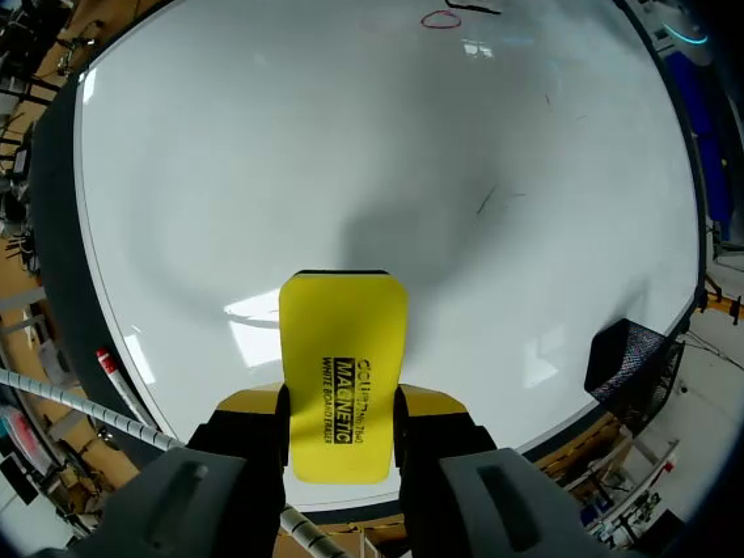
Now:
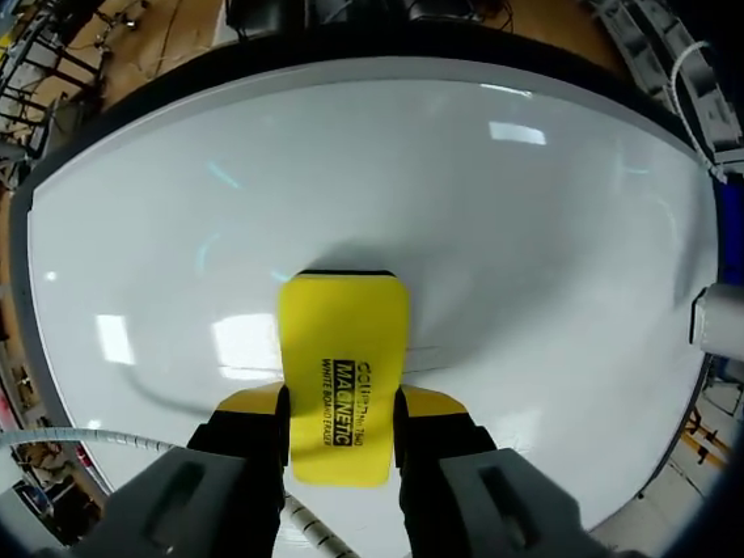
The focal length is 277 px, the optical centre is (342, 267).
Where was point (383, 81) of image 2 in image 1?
out of view
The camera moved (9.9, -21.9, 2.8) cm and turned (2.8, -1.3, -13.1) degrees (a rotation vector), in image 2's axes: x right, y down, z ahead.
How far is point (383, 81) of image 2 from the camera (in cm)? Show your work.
Match in image 1: out of view, so can't triangulate
Depth by eye ≈ 11.6 cm
